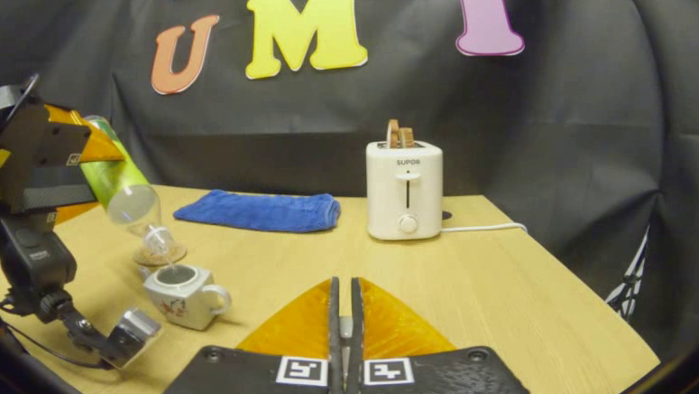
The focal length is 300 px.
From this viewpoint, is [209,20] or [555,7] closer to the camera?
[555,7]

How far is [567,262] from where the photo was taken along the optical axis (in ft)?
1.750

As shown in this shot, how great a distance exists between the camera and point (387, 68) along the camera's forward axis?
577 mm

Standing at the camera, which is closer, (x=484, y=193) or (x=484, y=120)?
(x=484, y=120)

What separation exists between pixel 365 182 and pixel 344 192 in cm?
6.2

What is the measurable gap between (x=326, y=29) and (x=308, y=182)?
1.464 ft

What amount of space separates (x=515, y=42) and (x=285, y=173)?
2.168ft

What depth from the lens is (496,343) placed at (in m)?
0.201

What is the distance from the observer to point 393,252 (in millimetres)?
428

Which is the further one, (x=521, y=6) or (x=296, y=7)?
(x=296, y=7)

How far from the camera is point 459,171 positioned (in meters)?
0.636

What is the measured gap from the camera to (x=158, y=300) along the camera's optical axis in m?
0.208

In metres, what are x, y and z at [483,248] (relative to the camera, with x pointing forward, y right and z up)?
(0.401, 0.204, -0.097)

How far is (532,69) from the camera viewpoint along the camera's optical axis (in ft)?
1.519

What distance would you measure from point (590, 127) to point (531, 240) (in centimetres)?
34.2

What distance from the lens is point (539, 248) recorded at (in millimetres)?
362

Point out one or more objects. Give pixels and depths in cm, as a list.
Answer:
- toaster (404, 190): 43.1 cm
- table (492, 292): 28.6 cm
- blue cloth (259, 211): 57.7 cm

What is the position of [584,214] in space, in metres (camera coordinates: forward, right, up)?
(0.496, 0.538, -0.075)
